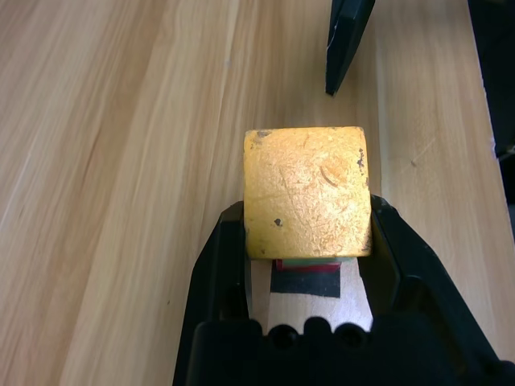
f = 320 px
> Can the hand, opened 6 cm, get around the yellow block at 306,192?
(A) Yes
(B) No
(A)
